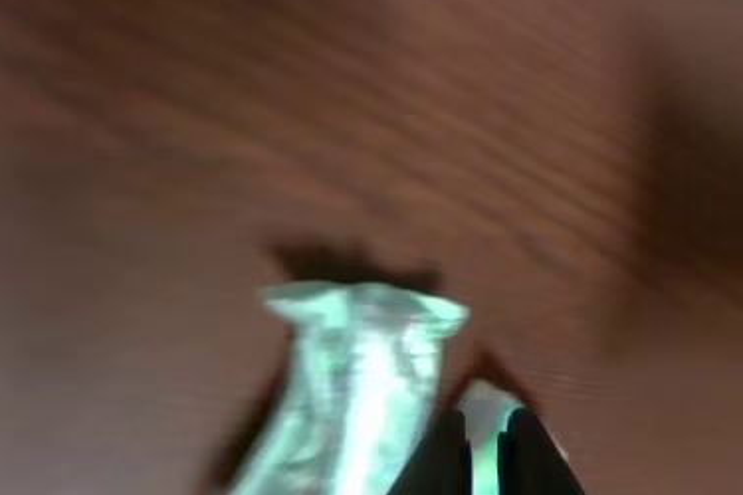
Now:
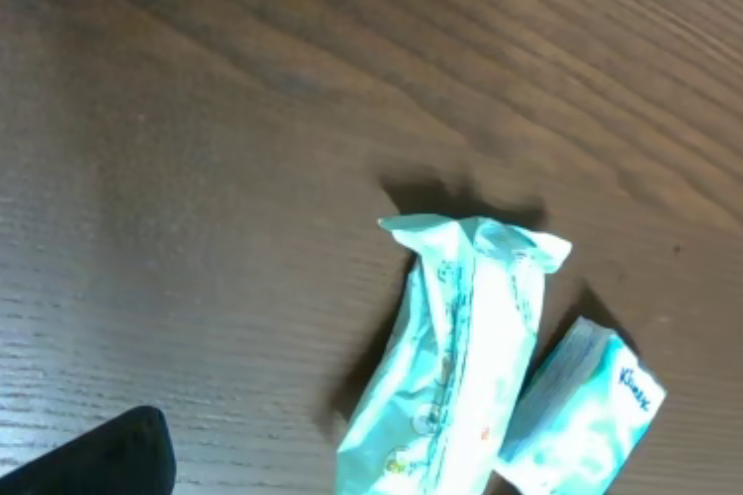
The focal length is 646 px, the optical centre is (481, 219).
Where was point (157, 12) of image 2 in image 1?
[32, 83]
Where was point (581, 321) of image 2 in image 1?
[477, 384]
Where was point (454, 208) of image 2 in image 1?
[345, 273]
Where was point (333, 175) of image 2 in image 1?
[219, 243]
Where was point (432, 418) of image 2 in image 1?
[312, 492]
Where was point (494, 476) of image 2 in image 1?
out of view
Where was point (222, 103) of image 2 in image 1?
[100, 173]
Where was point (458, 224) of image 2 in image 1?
[346, 291]
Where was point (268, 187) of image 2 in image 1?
[148, 256]
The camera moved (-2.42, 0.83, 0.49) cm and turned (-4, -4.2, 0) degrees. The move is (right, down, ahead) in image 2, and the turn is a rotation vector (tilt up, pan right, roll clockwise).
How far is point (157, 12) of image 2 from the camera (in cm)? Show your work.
In image 1: (32, 83)
Lens distortion: small
Corrected for the turn = (32, 83) rotated by (4, 4.2, 0) degrees = (92, 43)
Parallax in x = 92 − 157 = -65 px
Pixels from centre = 92 − 481 = -389 px
Depth = (focal length × move right − pixels from centre × move ahead) ÷ parallax = (646 × (-2.42) − (-389) × 0.49) ÷ (-65) = (-1563.32 − (-190.61)) ÷ (-65) = -1372.71 ÷ (-65) = 21.1 cm
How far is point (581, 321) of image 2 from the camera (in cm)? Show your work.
In image 1: (477, 384)
Lens distortion: small
Corrected for the turn = (477, 384) rotated by (4, 4.2, 0) degrees = (524, 337)
Parallax in x = 524 − 581 = -57 px
Pixels from centre = 524 − 481 = 43 px
Depth = (focal length × move right − pixels from centre × move ahead) ÷ parallax = (646 × (-2.42) − 43 × 0.49) ÷ (-57) = (-1563.32 − 21.07) ÷ (-57) = -1584.39 ÷ (-57) = 27.8 cm
